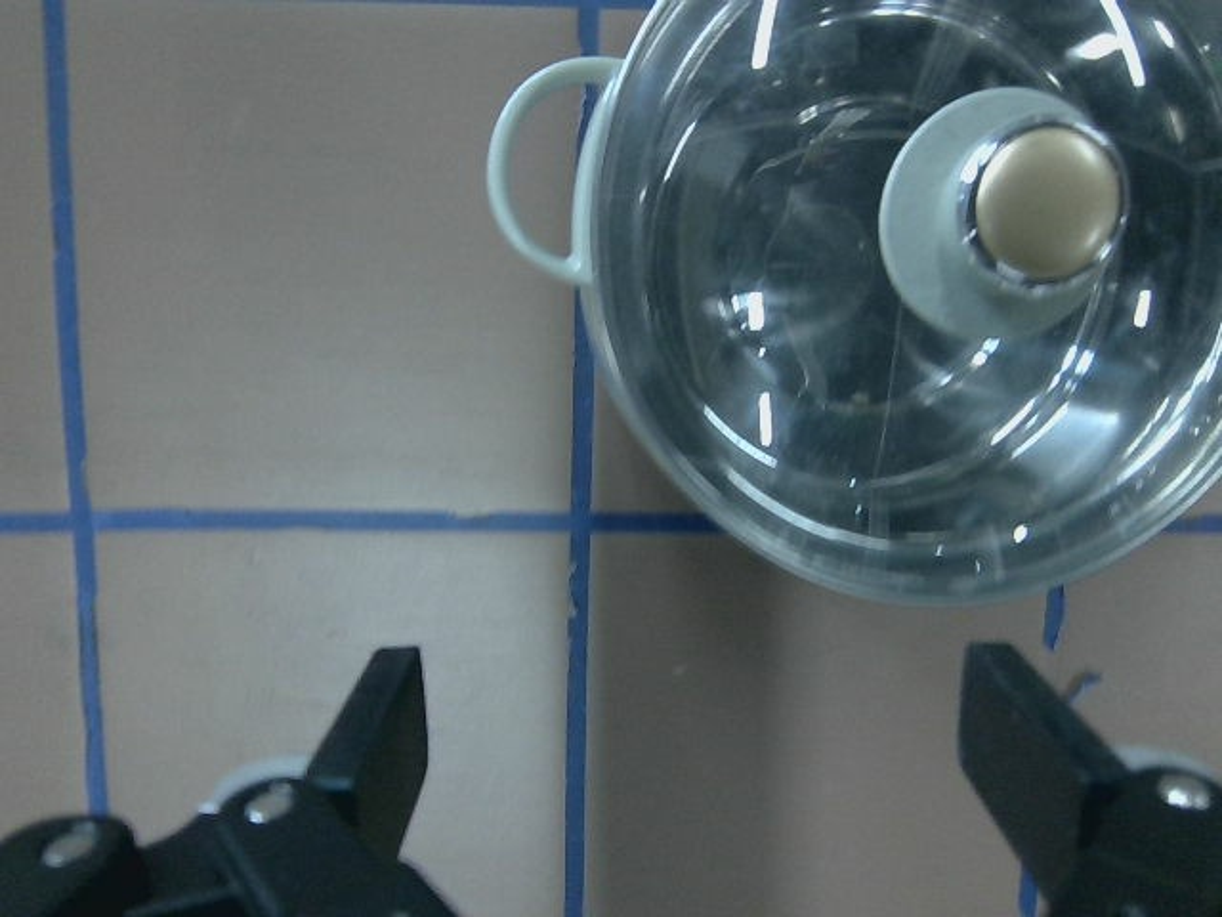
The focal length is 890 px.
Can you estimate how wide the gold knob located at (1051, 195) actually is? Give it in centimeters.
3.7 cm

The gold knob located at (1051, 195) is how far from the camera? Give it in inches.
8.9 in

